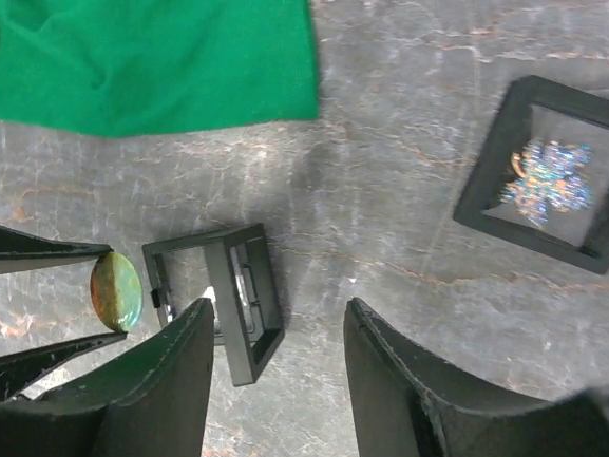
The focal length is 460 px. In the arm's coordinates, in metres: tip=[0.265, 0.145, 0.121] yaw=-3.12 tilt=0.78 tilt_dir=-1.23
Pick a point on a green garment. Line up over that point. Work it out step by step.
Green garment: at (100, 68)
Spot straight below the gripper: (340, 255)
Error right in the image ≈ -0.144 m
Error up in the image ≈ 0.108 m
Image right, in the arm's axes = (cos(yaw), sin(yaw)) = (cos(-3.12), sin(-3.12)) = (-1.000, -0.022)
Image up, in the arm's axes = (-sin(yaw), cos(yaw)) = (0.022, -1.000)
Move = error right · image right + error up · image up = -0.144 · (-1.000, -0.022) + 0.108 · (0.022, -1.000) = (0.146, -0.105) m
New position = tip + move = (0.265, 0.145) + (0.146, -0.105) = (0.411, 0.040) m
Length of the move = √(0.146² + (-0.105)²) = 0.180 m
Lined up already (within 0.02 m)? 0.180 ≥ 0.02, so no
